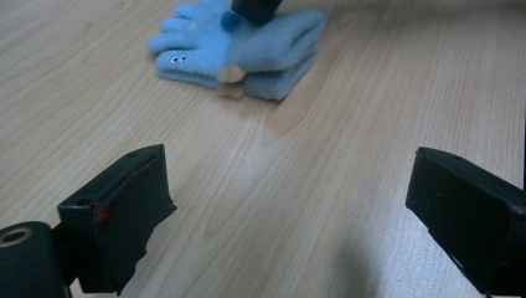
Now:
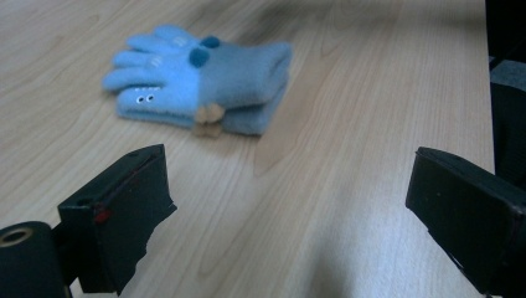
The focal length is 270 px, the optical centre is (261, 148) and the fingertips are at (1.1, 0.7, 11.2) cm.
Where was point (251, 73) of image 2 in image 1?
[272, 39]
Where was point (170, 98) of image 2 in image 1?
[200, 59]
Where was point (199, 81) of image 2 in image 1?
[226, 44]
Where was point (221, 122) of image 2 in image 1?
[243, 84]
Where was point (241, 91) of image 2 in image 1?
[260, 56]
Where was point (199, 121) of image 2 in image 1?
[221, 80]
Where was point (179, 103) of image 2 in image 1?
[206, 64]
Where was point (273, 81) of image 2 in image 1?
[295, 49]
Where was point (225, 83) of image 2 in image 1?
[247, 47]
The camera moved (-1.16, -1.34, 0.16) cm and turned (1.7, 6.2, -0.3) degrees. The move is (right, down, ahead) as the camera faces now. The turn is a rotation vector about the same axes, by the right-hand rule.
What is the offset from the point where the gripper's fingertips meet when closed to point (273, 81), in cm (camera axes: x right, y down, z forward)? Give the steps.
Match in image 1: (295, 49)
Lens distortion: small
Corrected for the turn = (295, 49) rotated by (-1.7, -6.2, 0.3) degrees = (266, 59)
Parallax in y = 59 - 81 = -22 px
Pixels from centre = 59 - 148 = -89 px
Depth = (focal length * move down - pixels from centre * move ahead) / parallax = (270 * (-1.34) - (-89) * 0.16) / (-22) = (-361.8 - (-14.24)) / (-22) = -347.56 / (-22) = 15.8 cm
Right of the camera = (x - centre x) * depth / focal length = (273 - 261) * 15.8 / 270 = 0.7 cm
Down from the camera = (y - centre y) * depth / focal length = (81 - 148) * 15.8 / 270 = -3.9 cm
From the fingertips = (right, down, depth) - fingertips = (0.7, -3.9, 15.8) - (1.1, 0.7, 11.2) = (-0.4, -4.6, 4.6) cm
Would the fingertips close on that exact spot? no
